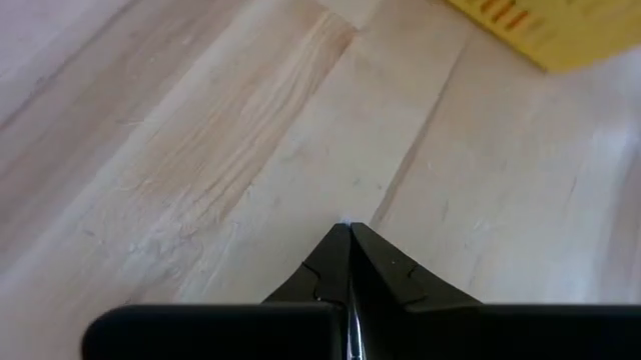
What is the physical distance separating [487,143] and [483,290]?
0.060m

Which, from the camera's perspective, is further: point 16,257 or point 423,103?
point 423,103

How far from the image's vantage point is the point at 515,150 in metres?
0.139

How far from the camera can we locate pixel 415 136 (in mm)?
132

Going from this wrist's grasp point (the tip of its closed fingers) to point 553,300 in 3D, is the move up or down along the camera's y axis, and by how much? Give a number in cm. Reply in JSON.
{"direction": "down", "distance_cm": 2.7}

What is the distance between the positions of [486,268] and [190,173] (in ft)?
0.379

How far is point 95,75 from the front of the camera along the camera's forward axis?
0.114 meters

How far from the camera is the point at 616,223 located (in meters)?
0.140

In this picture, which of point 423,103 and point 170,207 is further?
point 423,103

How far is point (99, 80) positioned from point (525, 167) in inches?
6.73

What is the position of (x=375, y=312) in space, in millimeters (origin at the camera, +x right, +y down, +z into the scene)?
(12, 30, 74)

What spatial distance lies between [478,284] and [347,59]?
0.103m

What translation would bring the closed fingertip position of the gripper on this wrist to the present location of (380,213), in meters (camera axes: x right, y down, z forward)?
(0.011, -0.008, 0.012)

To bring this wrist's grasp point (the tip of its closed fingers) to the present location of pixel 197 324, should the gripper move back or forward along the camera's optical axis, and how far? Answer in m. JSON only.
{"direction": "back", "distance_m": 0.075}

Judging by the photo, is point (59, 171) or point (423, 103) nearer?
point (59, 171)

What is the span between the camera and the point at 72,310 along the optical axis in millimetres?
97

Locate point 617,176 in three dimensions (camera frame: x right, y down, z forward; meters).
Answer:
(0.134, -0.003, 0.146)

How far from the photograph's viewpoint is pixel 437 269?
0.396 ft

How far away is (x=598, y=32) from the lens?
0.124 metres

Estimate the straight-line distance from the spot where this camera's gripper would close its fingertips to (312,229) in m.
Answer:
0.015

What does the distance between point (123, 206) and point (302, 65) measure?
83mm

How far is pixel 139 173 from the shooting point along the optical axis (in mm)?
109

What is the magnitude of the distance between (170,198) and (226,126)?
32mm

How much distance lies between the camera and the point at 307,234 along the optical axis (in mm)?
115

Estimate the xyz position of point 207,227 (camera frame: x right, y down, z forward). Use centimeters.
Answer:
(-3.9, 1.5, 10.9)
